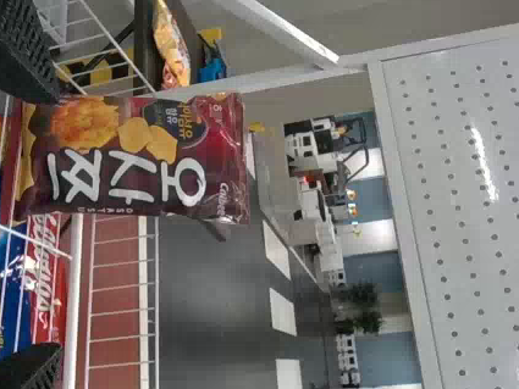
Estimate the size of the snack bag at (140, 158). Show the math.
True span ≈ 22.5 cm
Edges: (21, 158), (243, 158)
Span in pixels = 243 − 21 = 222 px
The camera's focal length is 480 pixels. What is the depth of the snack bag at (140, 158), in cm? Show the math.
Distance from the camera = focal length × true span / span in pixels = 480 × 22.5 / 222 = 48.6 cm
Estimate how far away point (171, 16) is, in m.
1.461
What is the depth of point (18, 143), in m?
0.458
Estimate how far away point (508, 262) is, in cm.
42.2
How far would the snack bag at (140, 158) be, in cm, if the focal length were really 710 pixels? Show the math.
Distance from the camera = focal length × true span / span in pixels = 710 × 22.5 / 222 = 72.0 cm
